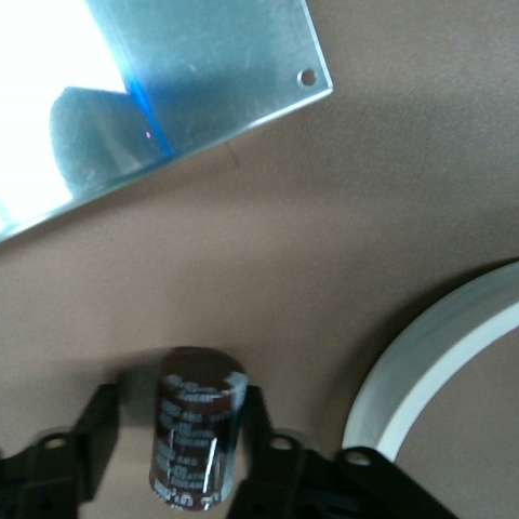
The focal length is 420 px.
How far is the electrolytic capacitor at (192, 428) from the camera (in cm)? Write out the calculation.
True size ≈ 2.8 cm
Endpoints: (154, 425), (238, 433)
Size in the image = √((238 - 154)² + (433 - 425)²) = 84 px
Distance from the camera = focal length × true size / size in the image = 420 × 2.8 / 84 = 14.0 cm
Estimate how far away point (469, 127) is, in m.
0.13
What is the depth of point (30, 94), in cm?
9.4
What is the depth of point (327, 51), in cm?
12.8
